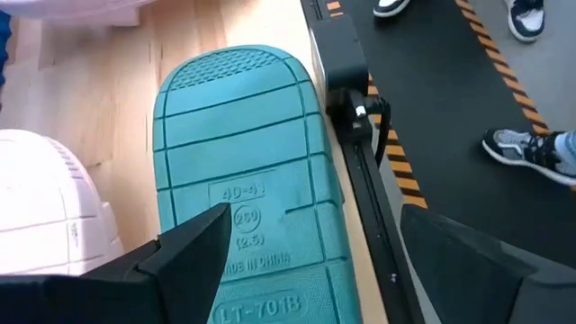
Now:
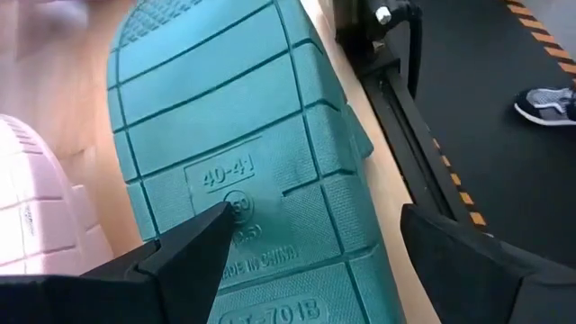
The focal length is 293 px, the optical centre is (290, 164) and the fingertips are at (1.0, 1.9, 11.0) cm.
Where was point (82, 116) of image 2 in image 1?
[101, 132]
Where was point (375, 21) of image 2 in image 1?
[355, 113]
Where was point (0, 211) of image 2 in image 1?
[51, 225]
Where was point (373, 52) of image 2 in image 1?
[352, 128]
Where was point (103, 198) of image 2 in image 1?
[118, 210]
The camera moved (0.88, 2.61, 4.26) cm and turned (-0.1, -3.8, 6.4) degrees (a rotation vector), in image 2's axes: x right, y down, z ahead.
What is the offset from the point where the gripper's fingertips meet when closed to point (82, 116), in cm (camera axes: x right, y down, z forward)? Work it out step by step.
Same point in image 1: (101, 132)
Lens distortion: small
With the camera's turn undone = (101, 132) rotated by (0.1, 3.8, -6.4) degrees = (125, 152)
Shift in x = 125 - 82 = 43 px
Pixels from centre = 125 - 290 = -165 px
Depth = (focal length × move right - pixels from centre × move ahead) / shift = (293 × 0.88 - (-165) × 4.26) / 43 = (257.84 - (-702.9)) / 43 = 960.74 / 43 = 22.3 cm
Right of the camera ≈ -16.1 cm
Down from the camera ≈ -3.7 cm
From the fingertips = (right, down, depth) - fingertips = (-16.1, -3.7, 22.3) - (1.0, 1.9, 11.0) = (-17.1, -5.6, 11.3) cm
Would closing now pinch that exact spot? no
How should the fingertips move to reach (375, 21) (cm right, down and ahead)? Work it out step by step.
Same point in image 1: (355, 113)
Lens distortion: small
With the camera's turn undone = (355, 113) rotated by (0.1, 3.8, -6.4) degrees = (369, 103)
Shift in y = 103 - 21 = 82 px
Pixels from centre = 103 - 164 = -61 px
Depth = (focal length × move down - pixels from centre × move ahead) / shift = (293 × 2.61 - (-61) × 4.26) / 82 = (764.73 - (-259.86)) / 82 = 1024.59 / 82 = 12.5 cm
Right of the camera ≈ 3.7 cm
Down from the camera ≈ -6.2 cm
From the fingertips = (right, down, depth) - fingertips = (3.7, -6.2, 12.5) - (1.0, 1.9, 11.0) = (2.7, -8.1, 1.5) cm
Would closing now pinch that exact spot? no
